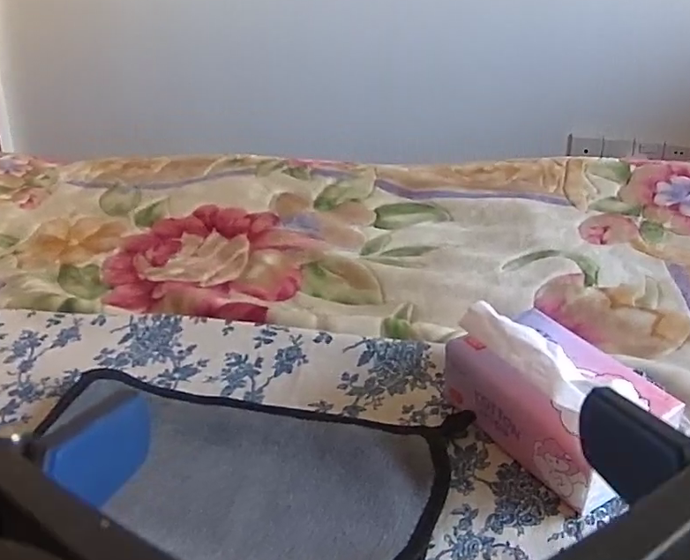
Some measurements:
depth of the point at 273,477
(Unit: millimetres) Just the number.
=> 413
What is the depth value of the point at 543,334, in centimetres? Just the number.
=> 45.5
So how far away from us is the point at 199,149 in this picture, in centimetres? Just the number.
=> 182.0
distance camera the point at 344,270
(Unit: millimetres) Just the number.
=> 724
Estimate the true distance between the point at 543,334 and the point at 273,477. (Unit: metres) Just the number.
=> 0.214
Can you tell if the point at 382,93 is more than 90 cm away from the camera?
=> Yes
